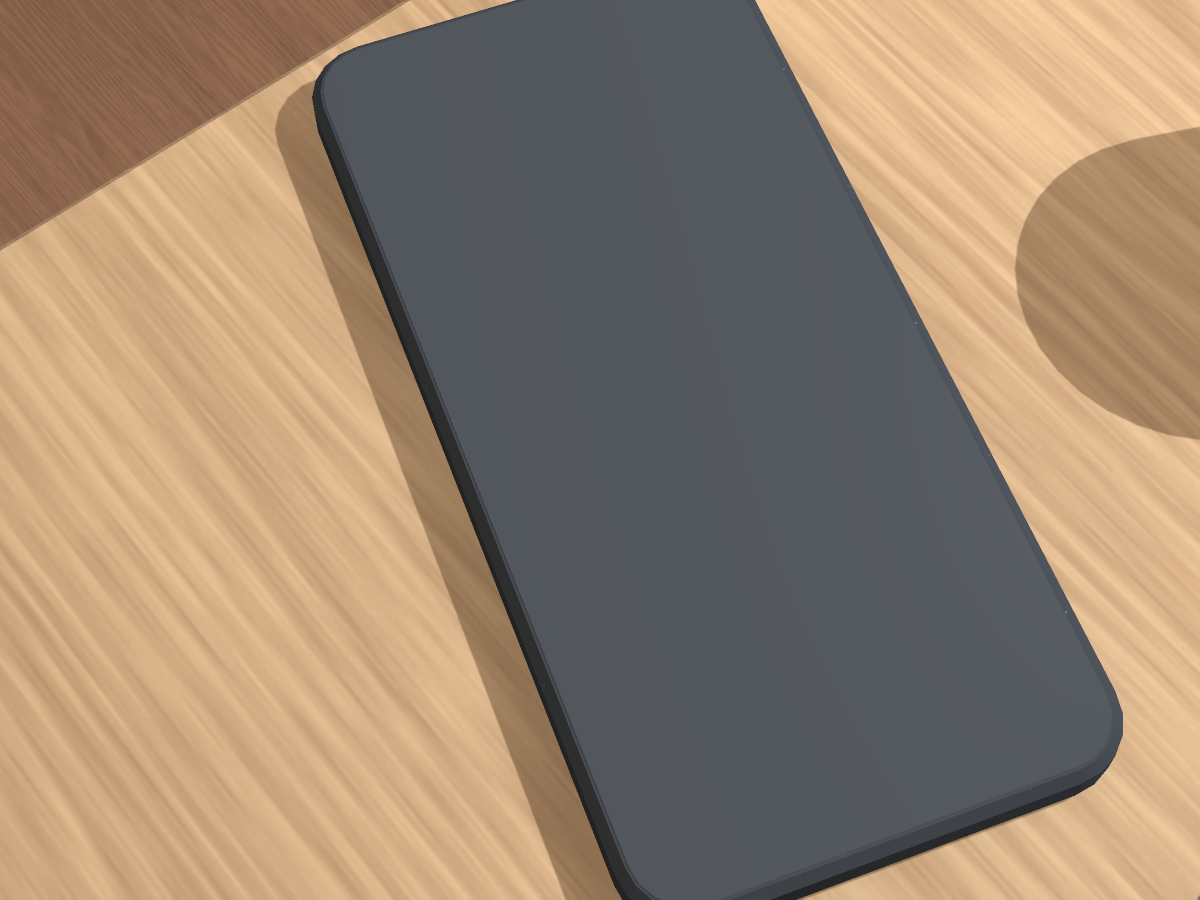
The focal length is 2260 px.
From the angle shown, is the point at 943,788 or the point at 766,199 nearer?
the point at 943,788

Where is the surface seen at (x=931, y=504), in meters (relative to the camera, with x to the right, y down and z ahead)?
(0.049, 0.008, 0.334)

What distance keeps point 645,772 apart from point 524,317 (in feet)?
0.249

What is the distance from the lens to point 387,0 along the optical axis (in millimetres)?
1584

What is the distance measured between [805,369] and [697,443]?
0.021m

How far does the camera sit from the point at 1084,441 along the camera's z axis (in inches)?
13.71

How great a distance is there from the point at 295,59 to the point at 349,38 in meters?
1.203

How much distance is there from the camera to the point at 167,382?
1.155 feet

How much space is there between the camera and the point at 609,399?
342 mm

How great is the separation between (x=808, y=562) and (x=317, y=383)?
3.24 inches

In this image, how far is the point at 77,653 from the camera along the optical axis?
0.330 meters

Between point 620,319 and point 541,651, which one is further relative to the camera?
point 620,319

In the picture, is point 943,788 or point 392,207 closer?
point 943,788

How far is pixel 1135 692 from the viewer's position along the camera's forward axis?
0.329 metres

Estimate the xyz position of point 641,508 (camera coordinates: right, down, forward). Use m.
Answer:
(0.006, 0.009, 0.333)

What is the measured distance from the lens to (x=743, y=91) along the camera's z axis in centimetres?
36.9

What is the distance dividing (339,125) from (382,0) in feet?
4.105

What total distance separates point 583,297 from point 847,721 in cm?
7.9

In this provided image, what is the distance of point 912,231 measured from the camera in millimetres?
366

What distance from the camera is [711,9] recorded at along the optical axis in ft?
1.237

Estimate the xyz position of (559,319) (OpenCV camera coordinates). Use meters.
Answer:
(-0.006, -0.020, 0.348)
